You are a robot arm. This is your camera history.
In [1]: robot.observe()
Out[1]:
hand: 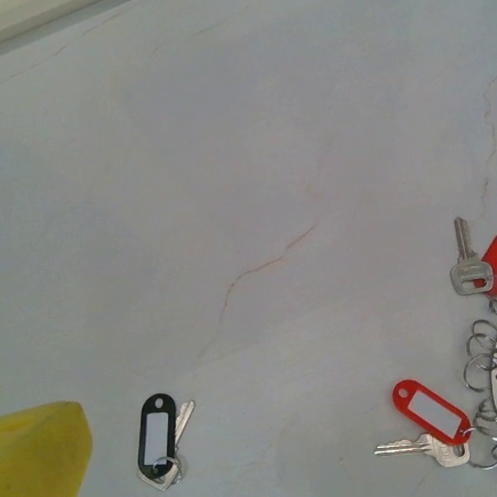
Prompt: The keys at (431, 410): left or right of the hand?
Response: right

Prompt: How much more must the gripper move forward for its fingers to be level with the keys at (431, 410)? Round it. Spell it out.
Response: thirteen centimetres

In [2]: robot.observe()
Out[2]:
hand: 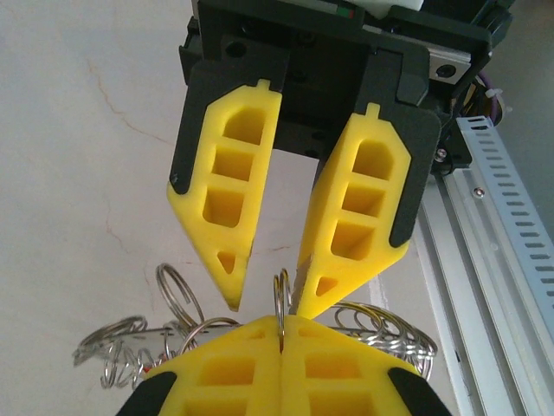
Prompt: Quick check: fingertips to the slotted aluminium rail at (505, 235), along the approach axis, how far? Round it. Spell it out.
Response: twenty centimetres

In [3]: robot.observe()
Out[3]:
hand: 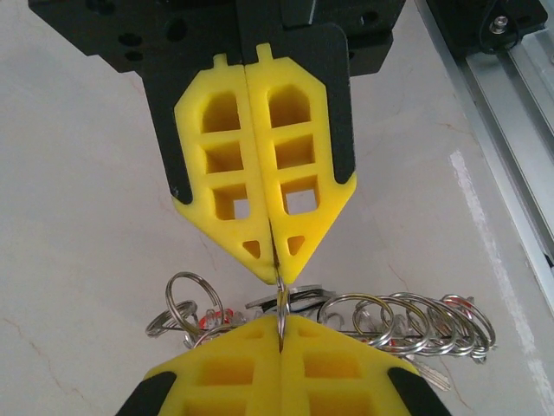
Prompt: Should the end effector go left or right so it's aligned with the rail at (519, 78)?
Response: right

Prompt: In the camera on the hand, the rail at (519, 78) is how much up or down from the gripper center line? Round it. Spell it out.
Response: up five centimetres

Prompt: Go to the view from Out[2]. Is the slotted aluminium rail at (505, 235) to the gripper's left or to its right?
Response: right

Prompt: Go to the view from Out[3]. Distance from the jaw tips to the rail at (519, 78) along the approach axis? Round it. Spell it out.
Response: twenty-one centimetres

